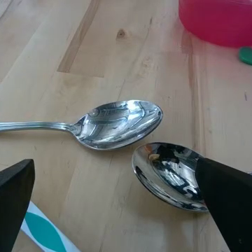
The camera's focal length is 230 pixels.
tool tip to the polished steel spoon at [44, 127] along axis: 0.061 metres
